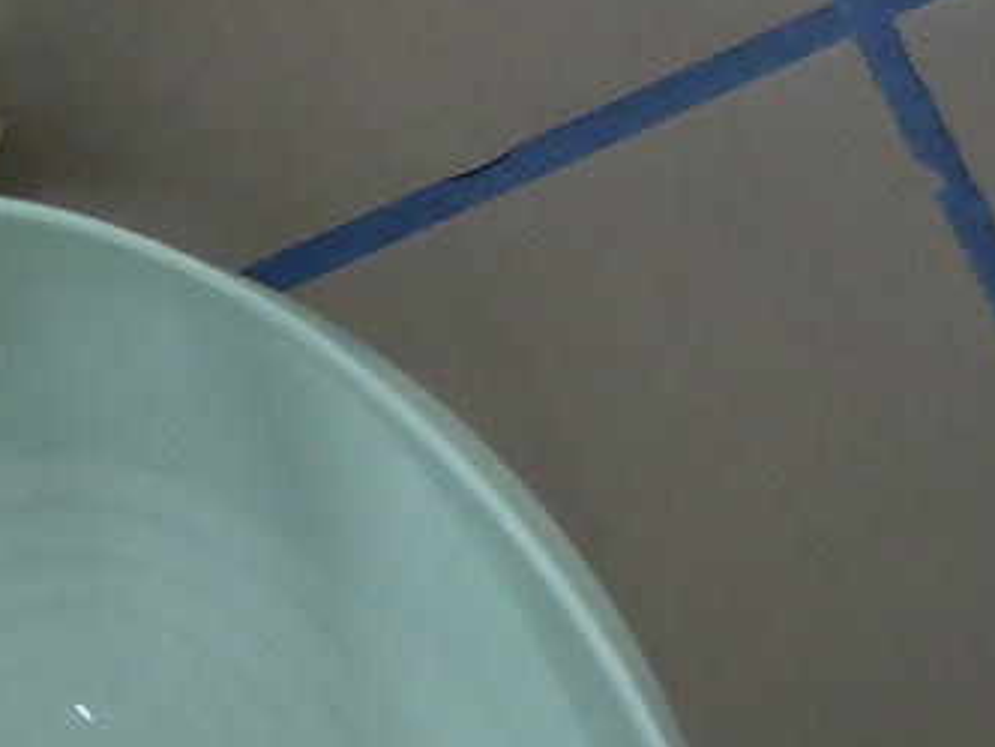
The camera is 31 cm above the tabletop.
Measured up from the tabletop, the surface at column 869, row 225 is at 0 cm.
